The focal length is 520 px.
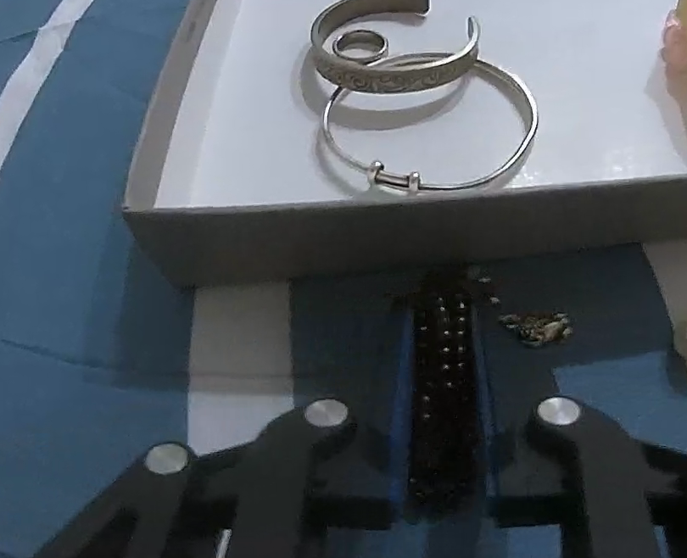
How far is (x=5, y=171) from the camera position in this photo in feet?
0.60

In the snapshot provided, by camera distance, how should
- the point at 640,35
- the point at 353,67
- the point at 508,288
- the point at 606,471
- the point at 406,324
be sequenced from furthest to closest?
1. the point at 640,35
2. the point at 353,67
3. the point at 508,288
4. the point at 406,324
5. the point at 606,471

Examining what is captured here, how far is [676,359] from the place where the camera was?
11.9cm

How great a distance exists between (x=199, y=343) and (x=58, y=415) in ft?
0.16

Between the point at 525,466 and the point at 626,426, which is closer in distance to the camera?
the point at 525,466

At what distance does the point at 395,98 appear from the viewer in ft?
0.57

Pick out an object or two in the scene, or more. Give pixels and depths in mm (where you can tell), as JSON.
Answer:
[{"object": "dark beaded bracelet", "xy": [441, 396]}, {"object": "grey tray", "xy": [358, 235], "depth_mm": 122}]

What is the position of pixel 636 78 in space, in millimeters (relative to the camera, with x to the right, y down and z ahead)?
(116, -78, 172)

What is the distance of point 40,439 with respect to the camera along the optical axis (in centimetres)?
12.7

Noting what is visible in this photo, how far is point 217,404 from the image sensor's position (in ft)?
0.42

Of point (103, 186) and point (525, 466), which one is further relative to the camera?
point (103, 186)

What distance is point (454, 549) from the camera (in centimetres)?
10.6

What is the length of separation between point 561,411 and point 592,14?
0.20 meters

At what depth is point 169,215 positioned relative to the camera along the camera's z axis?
4.56 inches

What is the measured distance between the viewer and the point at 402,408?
8.6 centimetres

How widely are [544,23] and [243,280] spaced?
16.7 centimetres

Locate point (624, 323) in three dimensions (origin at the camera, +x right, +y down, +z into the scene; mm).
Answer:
(75, 14, 126)

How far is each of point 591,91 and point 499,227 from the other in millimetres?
94
